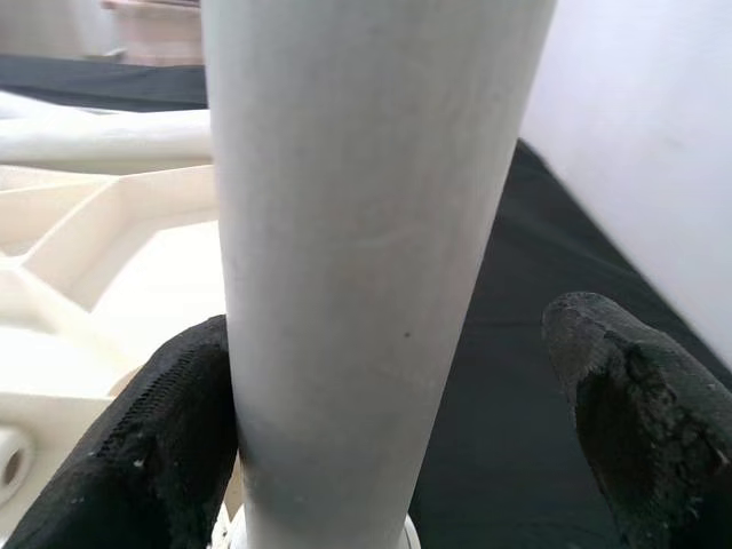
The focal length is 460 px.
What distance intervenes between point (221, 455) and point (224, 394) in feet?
0.034

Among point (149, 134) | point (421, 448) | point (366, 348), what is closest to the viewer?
point (366, 348)

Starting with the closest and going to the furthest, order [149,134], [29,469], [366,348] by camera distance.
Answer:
[366,348] → [29,469] → [149,134]

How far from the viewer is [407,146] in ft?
0.146

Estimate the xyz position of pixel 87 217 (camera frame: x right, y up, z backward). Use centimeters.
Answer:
(-18.3, 3.7, -30.5)

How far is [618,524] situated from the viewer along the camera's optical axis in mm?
70

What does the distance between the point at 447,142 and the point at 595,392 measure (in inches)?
2.07

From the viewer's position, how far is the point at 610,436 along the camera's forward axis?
2.82 inches

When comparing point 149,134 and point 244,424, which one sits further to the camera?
point 149,134

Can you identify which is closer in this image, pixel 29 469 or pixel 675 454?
pixel 675 454

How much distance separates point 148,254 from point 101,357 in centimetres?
9.6

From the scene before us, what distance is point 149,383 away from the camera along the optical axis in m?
0.068

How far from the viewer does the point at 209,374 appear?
73mm

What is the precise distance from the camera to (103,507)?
0.181ft

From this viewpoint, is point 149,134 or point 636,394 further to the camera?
point 149,134

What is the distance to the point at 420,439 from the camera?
78 mm

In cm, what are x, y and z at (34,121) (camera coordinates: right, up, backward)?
(-24.6, 11.4, -34.4)

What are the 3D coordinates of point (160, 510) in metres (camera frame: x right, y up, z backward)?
(-0.027, -0.031, -0.062)

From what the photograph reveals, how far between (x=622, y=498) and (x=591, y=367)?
0.019 m

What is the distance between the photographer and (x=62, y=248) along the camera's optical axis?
28.0 centimetres

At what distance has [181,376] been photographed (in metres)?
0.070

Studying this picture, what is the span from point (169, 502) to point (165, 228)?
11.44 inches

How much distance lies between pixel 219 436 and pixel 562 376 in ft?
0.204
